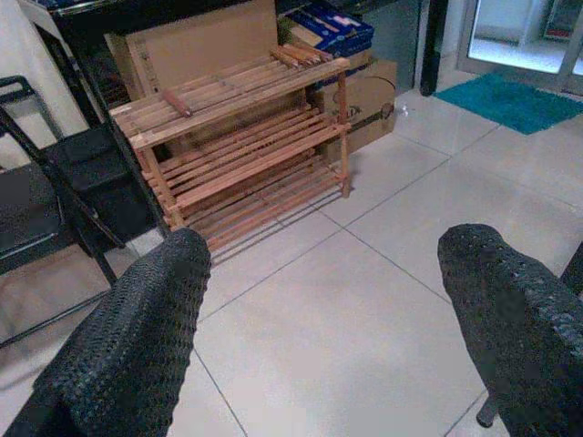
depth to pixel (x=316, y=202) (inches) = 47
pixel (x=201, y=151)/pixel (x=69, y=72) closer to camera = pixel (x=201, y=151)
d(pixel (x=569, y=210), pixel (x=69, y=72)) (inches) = 64
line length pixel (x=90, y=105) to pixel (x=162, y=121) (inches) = 28
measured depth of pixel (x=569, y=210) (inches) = 41
